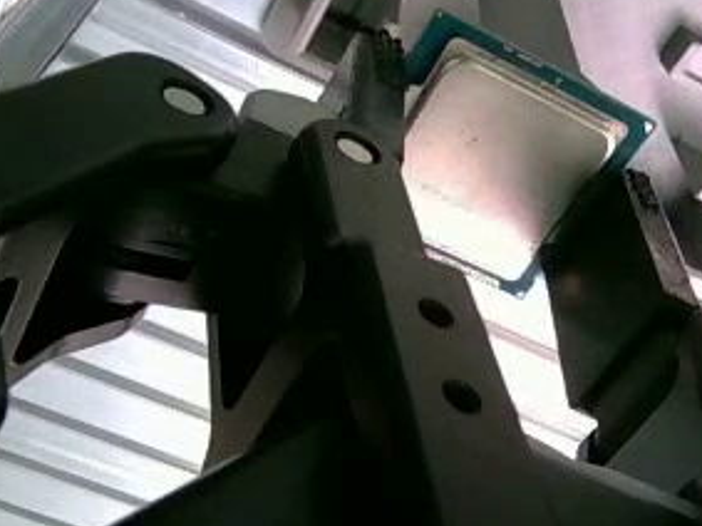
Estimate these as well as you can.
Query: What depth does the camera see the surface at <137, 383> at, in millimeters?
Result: About 502 millimeters.
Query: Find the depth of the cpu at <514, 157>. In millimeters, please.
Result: 144 millimeters from the camera.
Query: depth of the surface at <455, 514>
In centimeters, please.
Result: Approximately 6.9 centimeters.
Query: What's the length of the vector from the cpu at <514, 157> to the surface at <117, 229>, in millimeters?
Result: It's about 64 millimeters.
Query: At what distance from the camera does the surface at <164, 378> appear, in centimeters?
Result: I'd estimate 49.9 centimeters.
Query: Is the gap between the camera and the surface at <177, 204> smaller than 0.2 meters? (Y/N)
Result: Y
